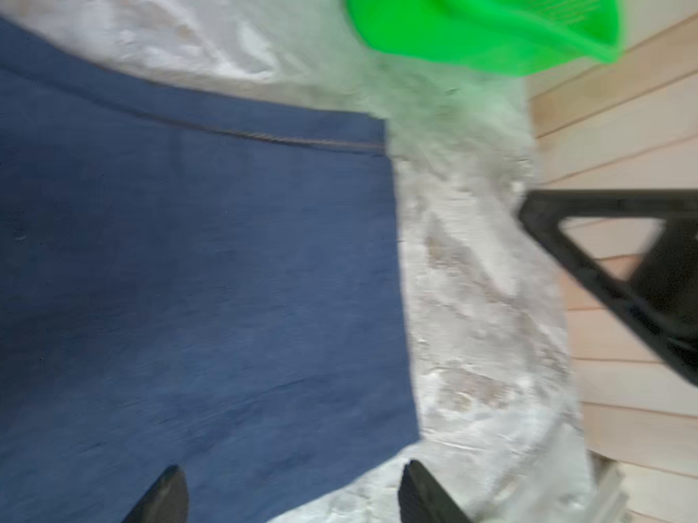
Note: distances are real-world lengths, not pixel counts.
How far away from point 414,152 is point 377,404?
0.721ft

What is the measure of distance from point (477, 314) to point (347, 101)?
0.776 feet

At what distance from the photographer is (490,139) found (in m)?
0.451

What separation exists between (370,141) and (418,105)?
0.332ft

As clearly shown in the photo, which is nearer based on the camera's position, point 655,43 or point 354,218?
point 354,218

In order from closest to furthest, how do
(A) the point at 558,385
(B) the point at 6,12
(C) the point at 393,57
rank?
(B) the point at 6,12
(C) the point at 393,57
(A) the point at 558,385

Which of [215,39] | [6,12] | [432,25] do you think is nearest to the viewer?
[6,12]

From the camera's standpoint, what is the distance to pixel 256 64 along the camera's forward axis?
24.8 cm

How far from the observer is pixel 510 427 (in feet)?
1.306

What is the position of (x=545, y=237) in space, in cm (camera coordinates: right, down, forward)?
(8.0, -0.8, 16.2)

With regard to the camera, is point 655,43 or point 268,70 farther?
point 655,43

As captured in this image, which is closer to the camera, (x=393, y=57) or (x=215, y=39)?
(x=215, y=39)

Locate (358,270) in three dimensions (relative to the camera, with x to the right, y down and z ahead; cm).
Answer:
(0.5, 0.7, 26.0)

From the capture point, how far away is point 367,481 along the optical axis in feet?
0.853

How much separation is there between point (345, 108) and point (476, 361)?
0.261 meters

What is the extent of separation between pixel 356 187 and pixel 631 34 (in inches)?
18.68

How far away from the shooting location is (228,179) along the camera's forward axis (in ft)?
0.661

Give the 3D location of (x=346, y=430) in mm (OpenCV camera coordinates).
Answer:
(-3, 110, 238)

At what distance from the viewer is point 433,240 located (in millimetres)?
353

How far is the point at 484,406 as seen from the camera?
373 millimetres

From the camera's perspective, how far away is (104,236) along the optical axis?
0.149 meters

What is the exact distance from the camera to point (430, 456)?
30.9cm

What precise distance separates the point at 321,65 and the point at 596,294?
24.1 centimetres
